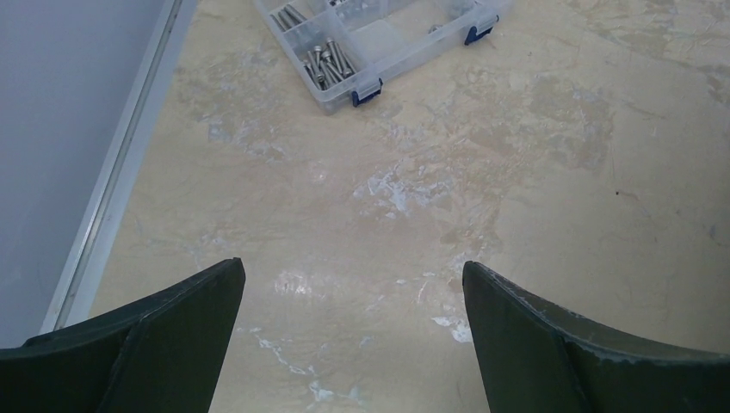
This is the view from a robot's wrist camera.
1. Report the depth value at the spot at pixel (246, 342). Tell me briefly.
Roughly 10.9 in from the viewpoint.
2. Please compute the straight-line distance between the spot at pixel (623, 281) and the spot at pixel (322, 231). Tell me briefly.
Roughly 9.3 in in a straight line.
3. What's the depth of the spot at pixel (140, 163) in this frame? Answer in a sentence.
I'd say 12.4 in.
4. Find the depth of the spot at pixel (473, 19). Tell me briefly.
Close to 12.2 in.
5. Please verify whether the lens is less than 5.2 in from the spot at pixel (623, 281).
No.
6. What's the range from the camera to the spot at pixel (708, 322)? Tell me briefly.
Depth: 10.8 in.
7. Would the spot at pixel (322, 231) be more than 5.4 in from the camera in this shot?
Yes.
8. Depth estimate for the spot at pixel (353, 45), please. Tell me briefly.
Somewhere near 11.9 in.
